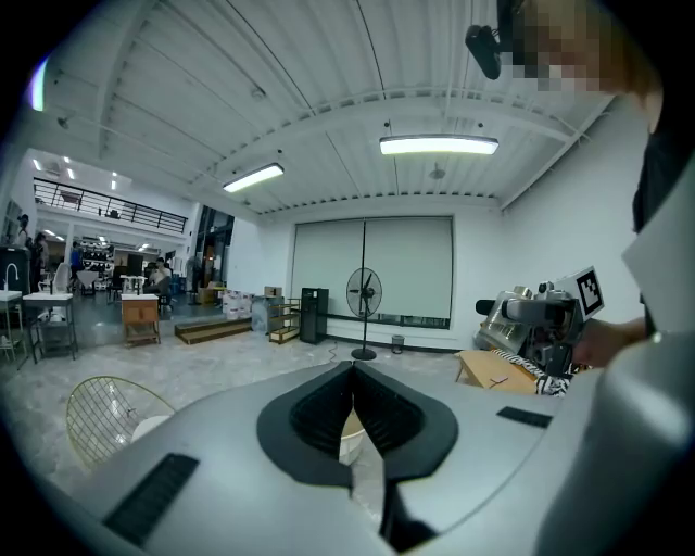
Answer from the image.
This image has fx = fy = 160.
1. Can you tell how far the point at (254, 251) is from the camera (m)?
About 4.09 m.
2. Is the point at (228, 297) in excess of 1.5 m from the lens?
Yes.
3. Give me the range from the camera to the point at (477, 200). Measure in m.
About 2.46 m.
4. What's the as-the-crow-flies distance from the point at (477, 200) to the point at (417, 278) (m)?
About 1.91 m.
